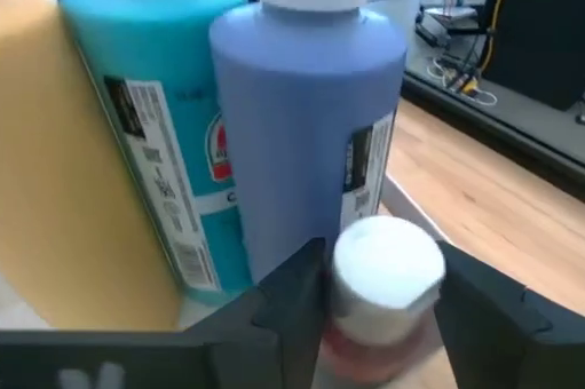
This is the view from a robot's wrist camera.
(1) what's the camera-frame offset from the white cap at pixel (385, 271) to the periwinkle-blue bottle at pixel (311, 124) (left/right, up/down, forward/back)? In centimeters, please. No need to be exact. Positive means left and down and forward.
Solution: 2, -3, 0
(2) Imagine someone sliding the cerulean bottle at pixel (173, 169) over to the periwinkle-blue bottle at pixel (311, 124). Right or left, in the image?
Solution: right
(3) On the screen, to get to the cerulean bottle at pixel (173, 169), which vertical direction does the white cap at pixel (385, 271) need to take?
Solution: up
